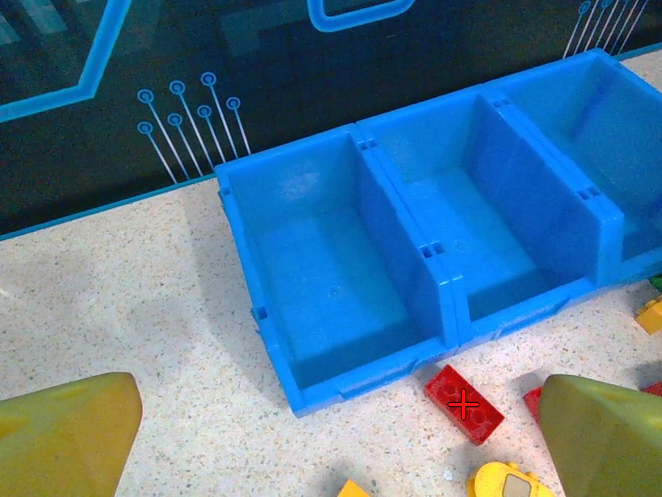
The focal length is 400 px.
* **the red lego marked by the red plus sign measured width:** 0.035 m.
